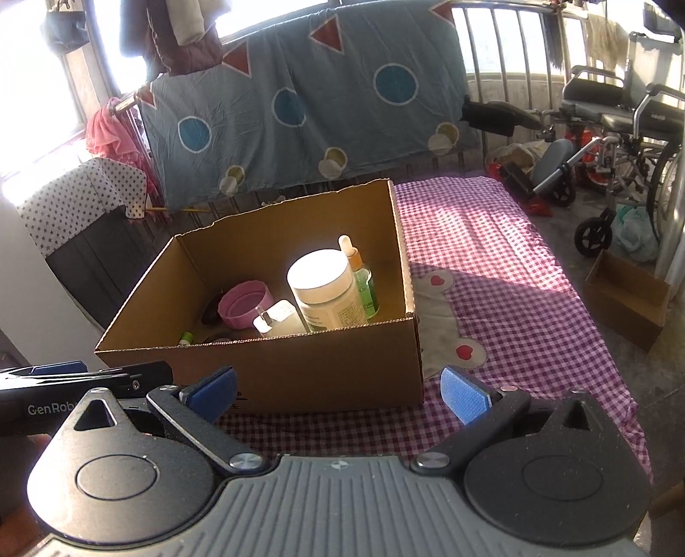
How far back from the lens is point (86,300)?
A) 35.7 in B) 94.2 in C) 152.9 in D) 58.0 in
A
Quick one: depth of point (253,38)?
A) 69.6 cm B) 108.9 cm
B
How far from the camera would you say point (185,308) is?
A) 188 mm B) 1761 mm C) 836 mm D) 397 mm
D
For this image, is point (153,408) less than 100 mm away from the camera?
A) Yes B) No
A
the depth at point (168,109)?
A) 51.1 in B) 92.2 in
A
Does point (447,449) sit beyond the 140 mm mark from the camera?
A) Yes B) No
B
